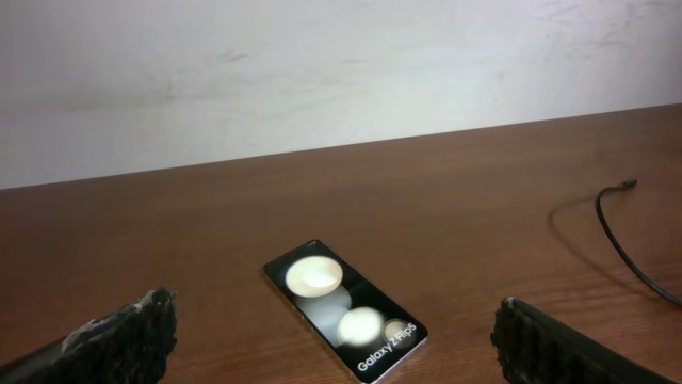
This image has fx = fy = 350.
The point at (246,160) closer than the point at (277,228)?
no
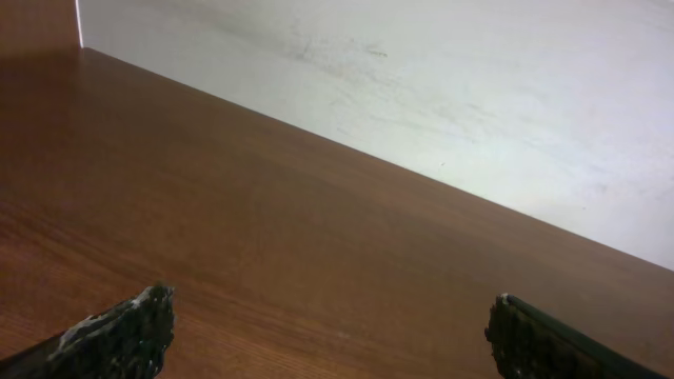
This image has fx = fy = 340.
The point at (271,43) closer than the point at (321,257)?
no
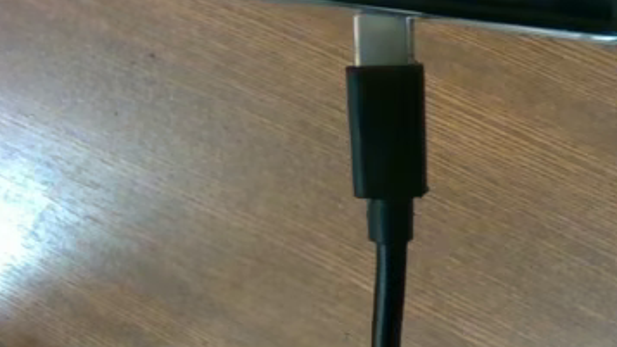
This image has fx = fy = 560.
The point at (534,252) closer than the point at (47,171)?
yes
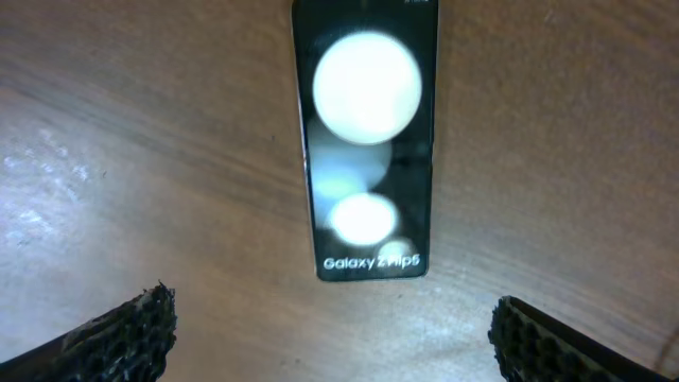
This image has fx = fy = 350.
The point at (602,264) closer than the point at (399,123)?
no
